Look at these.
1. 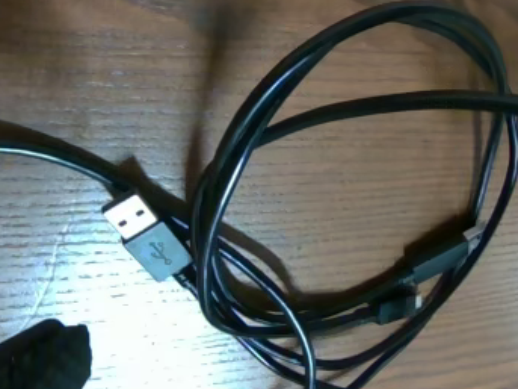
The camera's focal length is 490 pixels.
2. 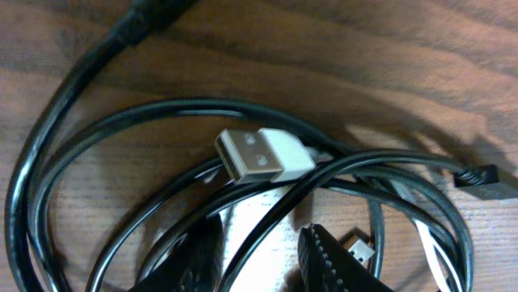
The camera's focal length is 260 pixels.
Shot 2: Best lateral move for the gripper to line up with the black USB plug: right.
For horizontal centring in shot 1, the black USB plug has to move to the right.
